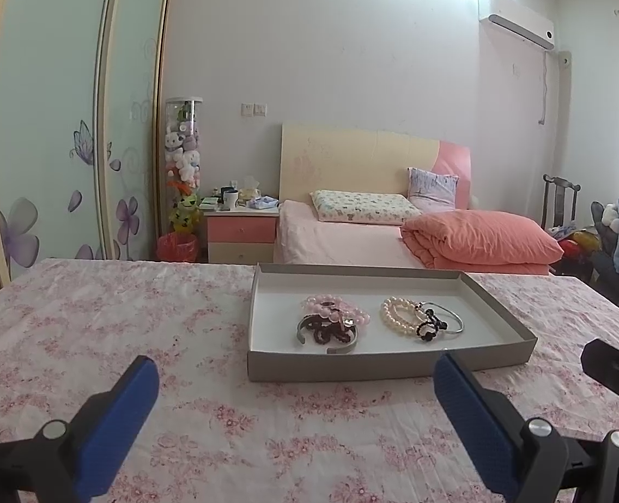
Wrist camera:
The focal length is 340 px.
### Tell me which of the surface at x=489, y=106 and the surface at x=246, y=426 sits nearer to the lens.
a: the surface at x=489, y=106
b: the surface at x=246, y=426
b: the surface at x=246, y=426

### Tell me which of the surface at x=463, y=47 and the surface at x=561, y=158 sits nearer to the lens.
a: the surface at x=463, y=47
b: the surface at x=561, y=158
a: the surface at x=463, y=47

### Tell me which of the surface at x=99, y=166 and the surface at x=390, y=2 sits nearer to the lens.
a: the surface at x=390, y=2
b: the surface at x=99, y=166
b: the surface at x=99, y=166

